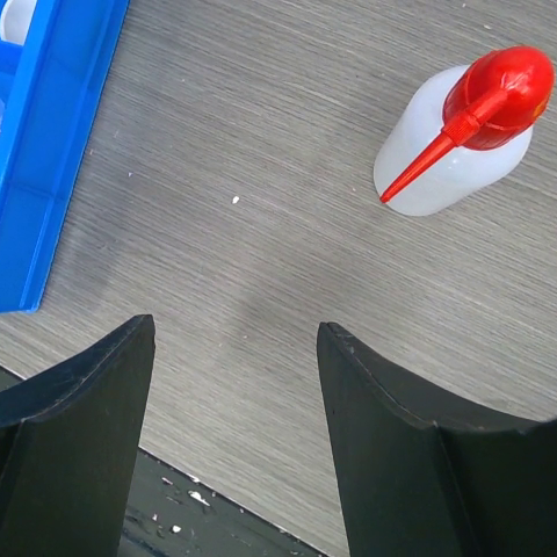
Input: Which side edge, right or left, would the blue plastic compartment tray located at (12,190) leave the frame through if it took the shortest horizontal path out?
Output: left
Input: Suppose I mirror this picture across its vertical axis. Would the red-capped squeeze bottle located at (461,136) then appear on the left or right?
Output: left
